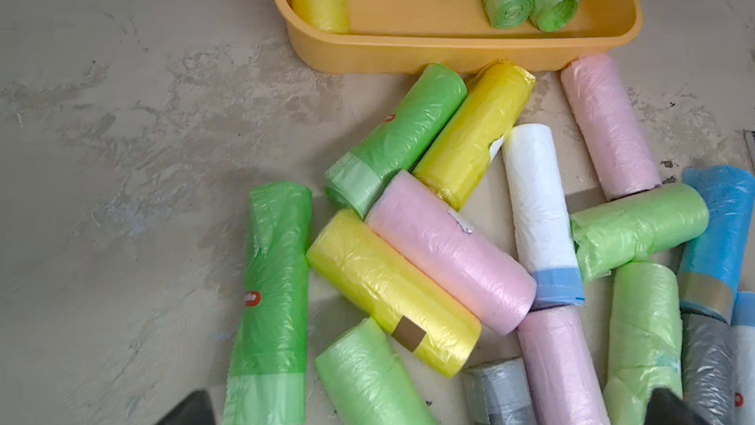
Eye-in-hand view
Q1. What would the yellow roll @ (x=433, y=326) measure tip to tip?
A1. 5in

